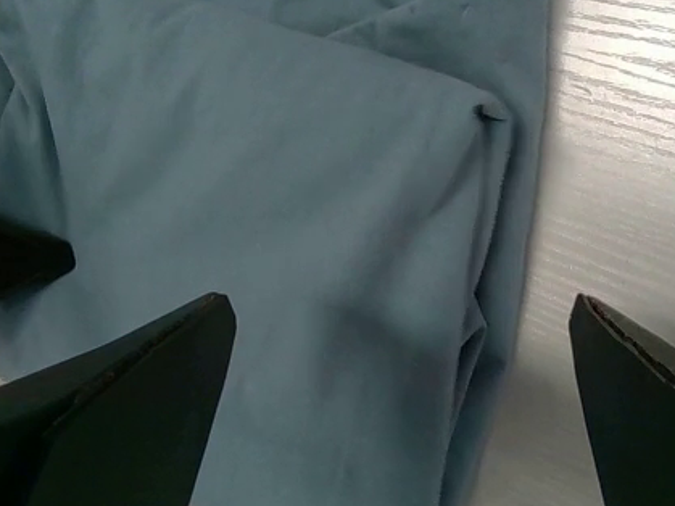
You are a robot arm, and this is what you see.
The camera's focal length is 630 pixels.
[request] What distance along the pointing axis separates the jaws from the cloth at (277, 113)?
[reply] The fingertips would draw level with the cloth at (277, 113) after a forward move of 4.3 inches.
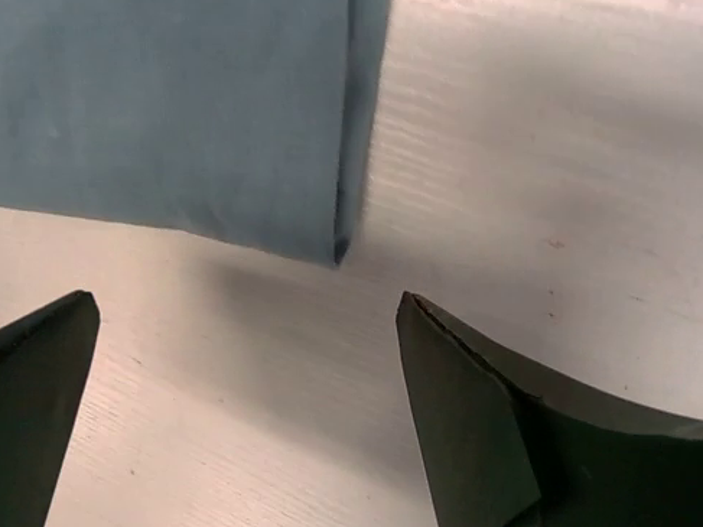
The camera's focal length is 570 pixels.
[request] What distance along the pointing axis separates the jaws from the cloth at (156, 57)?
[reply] The fingertips would draw level with the cloth at (156, 57) after a forward move of 2.9 inches.
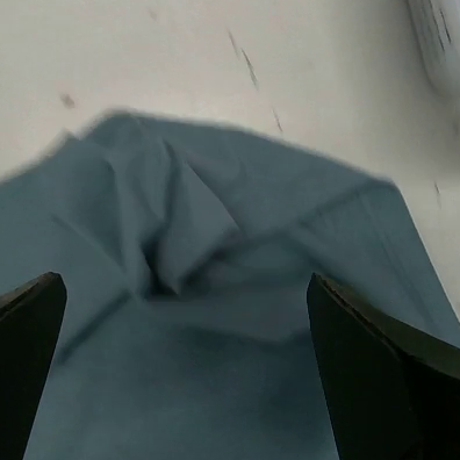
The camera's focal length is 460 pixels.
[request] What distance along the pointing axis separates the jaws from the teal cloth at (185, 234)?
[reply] The fingertips would draw level with the teal cloth at (185, 234) after a forward move of 3.3 inches.
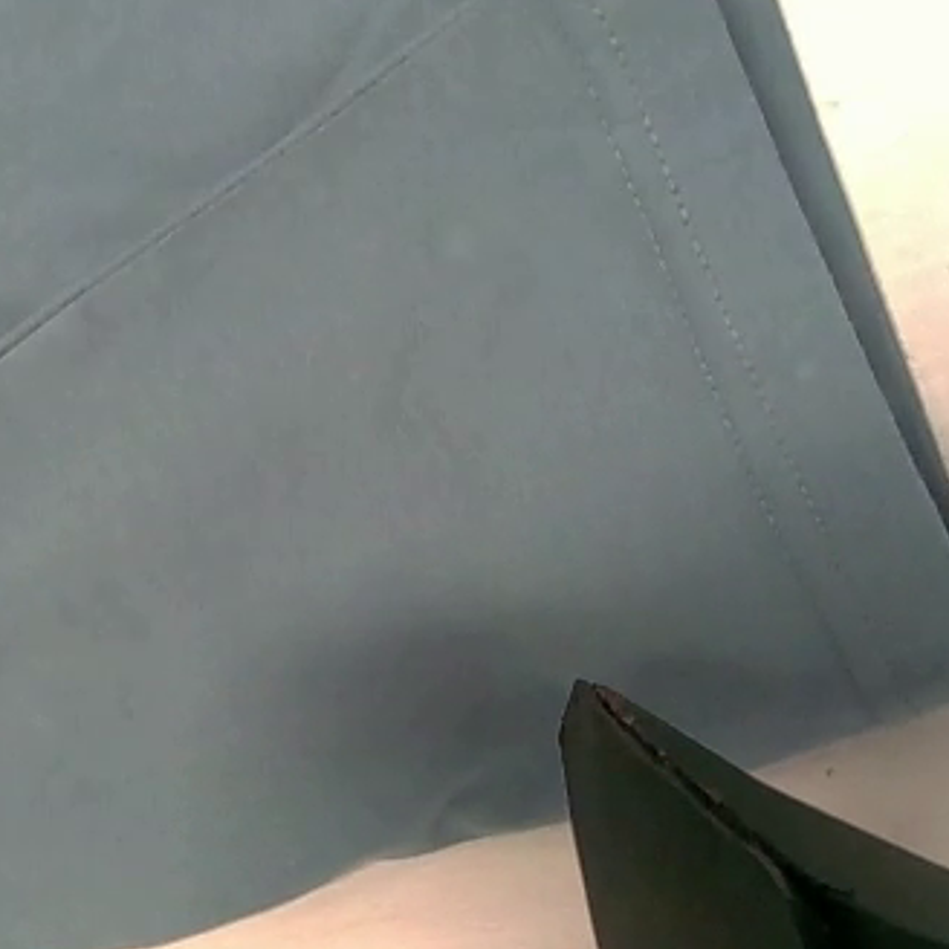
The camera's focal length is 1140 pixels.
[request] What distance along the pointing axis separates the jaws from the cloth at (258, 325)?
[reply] The fingertips would draw level with the cloth at (258, 325) after a forward move of 4.1 inches.
